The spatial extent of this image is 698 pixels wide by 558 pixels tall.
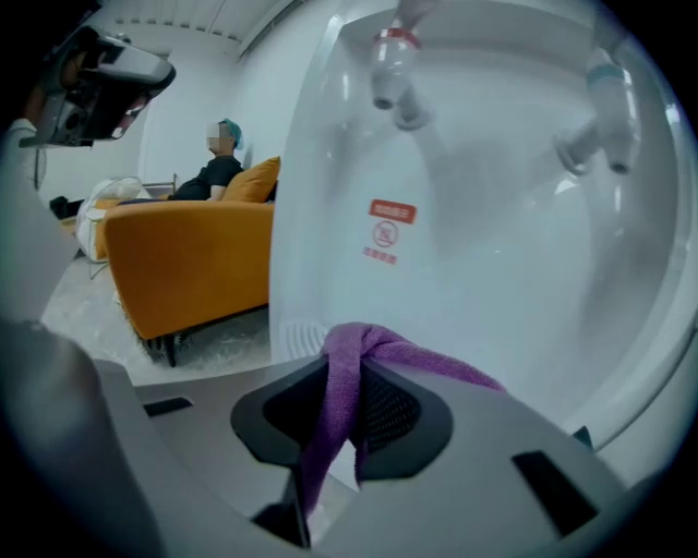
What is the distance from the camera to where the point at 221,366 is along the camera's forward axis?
0.457 m

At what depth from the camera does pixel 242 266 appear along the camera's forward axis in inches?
19.79

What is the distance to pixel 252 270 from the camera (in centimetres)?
54.1

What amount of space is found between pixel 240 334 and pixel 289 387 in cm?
73.8

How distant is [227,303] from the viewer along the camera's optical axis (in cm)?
50.6

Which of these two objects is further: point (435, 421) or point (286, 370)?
point (286, 370)

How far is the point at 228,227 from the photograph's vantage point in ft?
1.364

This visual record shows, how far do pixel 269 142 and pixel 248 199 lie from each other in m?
0.578

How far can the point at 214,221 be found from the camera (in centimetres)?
37.7

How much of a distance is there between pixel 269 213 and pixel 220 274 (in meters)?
0.261

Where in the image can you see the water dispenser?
[470,229]

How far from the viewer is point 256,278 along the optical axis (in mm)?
568

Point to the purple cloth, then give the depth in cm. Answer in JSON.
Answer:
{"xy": [337, 398], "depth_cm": 8.5}

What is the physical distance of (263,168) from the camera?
0.525m

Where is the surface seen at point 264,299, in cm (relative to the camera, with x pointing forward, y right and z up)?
(63.6, -36.2, -9.2)

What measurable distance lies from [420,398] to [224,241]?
1.885 feet

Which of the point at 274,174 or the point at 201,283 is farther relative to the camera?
the point at 274,174

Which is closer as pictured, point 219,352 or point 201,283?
point 201,283

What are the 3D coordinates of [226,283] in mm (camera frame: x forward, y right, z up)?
(477, -422, -23)
